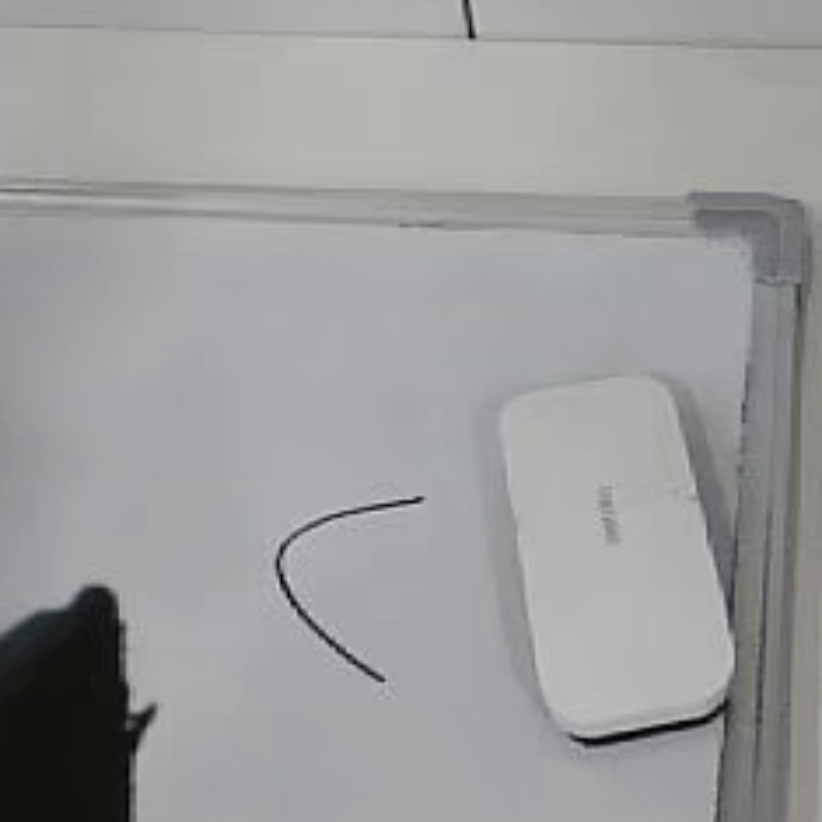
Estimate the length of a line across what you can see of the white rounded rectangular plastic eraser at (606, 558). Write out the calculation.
Real span ≈ 6.2 cm
Endpoints: (523, 572), (709, 541)
Apparent span = √((709 - 523)² + (572 - 541)²) = 189 px
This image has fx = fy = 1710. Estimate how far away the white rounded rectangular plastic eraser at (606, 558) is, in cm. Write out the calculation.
Distance = focal length · real span / apparent span = 1710 · 6.2 / 189 = 56.1 cm
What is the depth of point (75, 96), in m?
0.777
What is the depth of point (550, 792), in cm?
54.0
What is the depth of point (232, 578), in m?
0.598
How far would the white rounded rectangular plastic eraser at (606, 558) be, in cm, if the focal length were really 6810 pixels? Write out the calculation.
Distance = focal length · real span / apparent span = 6810 · 6.2 / 189 = 223.4 cm
